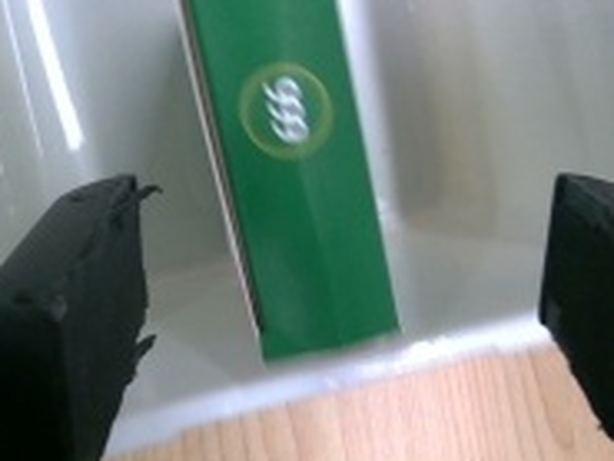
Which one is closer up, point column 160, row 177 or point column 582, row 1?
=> point column 582, row 1
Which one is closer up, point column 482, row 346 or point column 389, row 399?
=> point column 482, row 346
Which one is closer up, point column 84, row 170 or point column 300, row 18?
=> point column 300, row 18
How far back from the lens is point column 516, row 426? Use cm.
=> approximately 30.2 cm
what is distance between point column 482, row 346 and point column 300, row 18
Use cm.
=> approximately 8.1 cm
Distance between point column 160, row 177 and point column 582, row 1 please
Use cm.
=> approximately 15.8 cm
